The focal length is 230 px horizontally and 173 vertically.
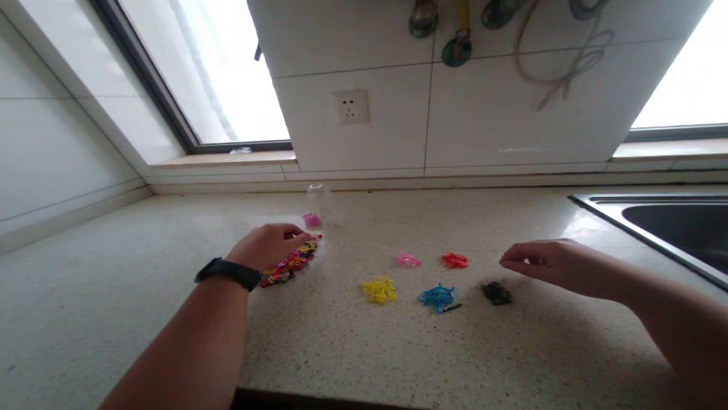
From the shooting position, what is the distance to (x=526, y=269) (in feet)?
0.95

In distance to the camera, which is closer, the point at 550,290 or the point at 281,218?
the point at 550,290

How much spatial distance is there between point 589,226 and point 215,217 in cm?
83.2

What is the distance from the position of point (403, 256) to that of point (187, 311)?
29.6cm

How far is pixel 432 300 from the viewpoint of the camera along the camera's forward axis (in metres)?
0.30

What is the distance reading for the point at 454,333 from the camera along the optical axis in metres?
0.26

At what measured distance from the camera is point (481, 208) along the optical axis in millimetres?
533

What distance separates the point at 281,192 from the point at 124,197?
536 millimetres

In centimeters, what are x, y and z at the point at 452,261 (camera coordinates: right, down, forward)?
(14.0, 11.9, 36.2)

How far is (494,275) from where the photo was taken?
338 millimetres

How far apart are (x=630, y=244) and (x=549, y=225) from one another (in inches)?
4.47

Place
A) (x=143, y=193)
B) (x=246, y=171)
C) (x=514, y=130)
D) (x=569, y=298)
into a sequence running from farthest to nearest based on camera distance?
(x=143, y=193) → (x=246, y=171) → (x=514, y=130) → (x=569, y=298)

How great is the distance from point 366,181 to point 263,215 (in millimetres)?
309

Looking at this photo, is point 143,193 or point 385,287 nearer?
point 385,287

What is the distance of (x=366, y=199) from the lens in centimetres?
63.2

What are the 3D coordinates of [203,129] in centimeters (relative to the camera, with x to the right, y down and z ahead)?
(-64.8, -40.2, 95.2)

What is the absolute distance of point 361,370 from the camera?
227mm

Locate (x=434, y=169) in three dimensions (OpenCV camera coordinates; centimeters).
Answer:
(19.4, -12.9, 64.6)

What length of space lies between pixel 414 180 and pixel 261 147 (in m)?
0.56

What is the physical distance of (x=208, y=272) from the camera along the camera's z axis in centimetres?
27.2

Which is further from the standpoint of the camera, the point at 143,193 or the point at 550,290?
the point at 143,193

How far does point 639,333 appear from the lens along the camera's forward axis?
0.24 meters

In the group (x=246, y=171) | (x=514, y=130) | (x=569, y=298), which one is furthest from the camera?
(x=246, y=171)
